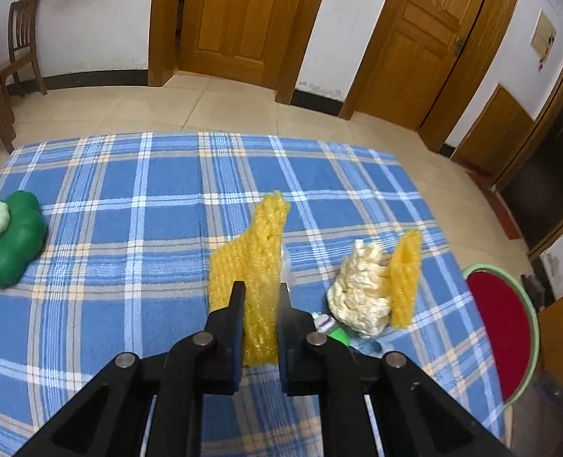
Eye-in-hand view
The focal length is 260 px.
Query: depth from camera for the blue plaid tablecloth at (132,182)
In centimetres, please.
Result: Looks like 21.2 cm.
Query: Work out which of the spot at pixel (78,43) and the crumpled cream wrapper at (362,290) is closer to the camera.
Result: Closer: the crumpled cream wrapper at (362,290)
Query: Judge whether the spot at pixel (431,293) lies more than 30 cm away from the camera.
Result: No
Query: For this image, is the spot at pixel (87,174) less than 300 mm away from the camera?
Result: Yes
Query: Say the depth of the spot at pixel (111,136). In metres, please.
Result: 0.241 m or so.
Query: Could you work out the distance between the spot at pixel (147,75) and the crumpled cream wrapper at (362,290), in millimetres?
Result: Looks like 1830 mm.
